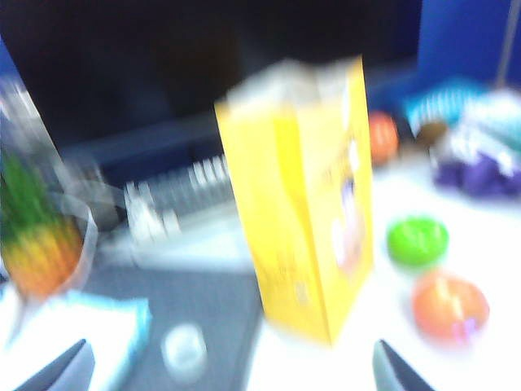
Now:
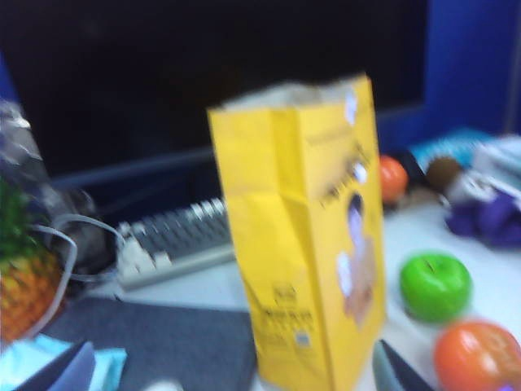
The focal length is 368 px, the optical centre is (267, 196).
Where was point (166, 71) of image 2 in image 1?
[164, 40]
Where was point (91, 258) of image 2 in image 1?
[104, 219]
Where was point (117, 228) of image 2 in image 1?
[124, 189]
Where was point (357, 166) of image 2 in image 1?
[351, 149]
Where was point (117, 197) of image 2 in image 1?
[121, 159]
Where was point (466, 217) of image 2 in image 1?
[452, 174]
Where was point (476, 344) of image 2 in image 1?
[447, 299]
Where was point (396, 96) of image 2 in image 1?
[391, 54]
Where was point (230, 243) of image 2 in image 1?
[232, 203]
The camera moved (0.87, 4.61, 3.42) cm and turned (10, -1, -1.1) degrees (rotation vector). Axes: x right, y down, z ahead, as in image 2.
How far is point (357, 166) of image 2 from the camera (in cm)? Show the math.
Match in image 1: (351, 149)
Lens distortion: small
Corrected for the turn = (351, 149) rotated by (-10, 1, 1.1) degrees = (357, 215)
Parallax in y = 215 - 166 = 49 px
Pixels from centre = 215 - 196 = 19 px
Depth = (focal length × move down - pixels from centre × move ahead) / parallax = (368 × 4.61 - 19 × 3.42) / 49 = (1696.48 - 64.98) / 49 = 1631.5 / 49 = 33.3 cm
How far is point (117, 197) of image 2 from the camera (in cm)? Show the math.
Match in image 1: (121, 159)
Lens distortion: small
Corrected for the turn = (121, 159) rotated by (-10, 1, 1.1) degrees = (129, 221)
Parallax in y = 221 - 197 = 24 px
Pixels from centre = 221 - 196 = 25 px
Depth = (focal length × move down - pixels from centre × move ahead) / parallax = (368 × 4.61 - 25 × 3.42) / 24 = (1696.48 - 85.5) / 24 = 1610.98 / 24 = 67.1 cm
